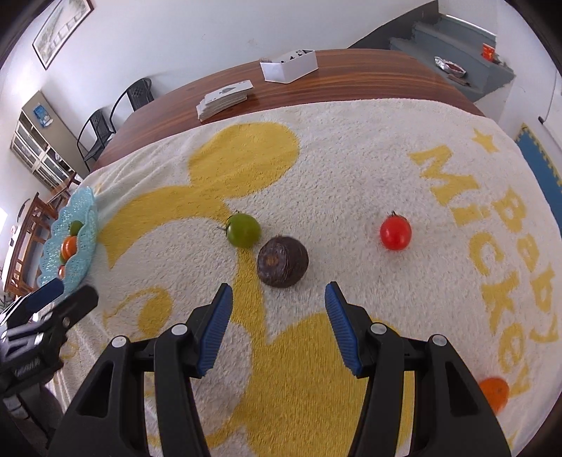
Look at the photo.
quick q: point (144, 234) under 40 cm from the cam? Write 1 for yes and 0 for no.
1
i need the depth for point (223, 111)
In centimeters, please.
34.4 cm or so.
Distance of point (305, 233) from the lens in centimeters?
It's roughly 18.4 cm from the lens.
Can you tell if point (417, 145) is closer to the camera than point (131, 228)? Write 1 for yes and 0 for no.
1
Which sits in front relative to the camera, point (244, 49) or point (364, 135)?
Point (364, 135) is nearer the lens.
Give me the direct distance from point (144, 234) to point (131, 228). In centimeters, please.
roughly 3.8 cm
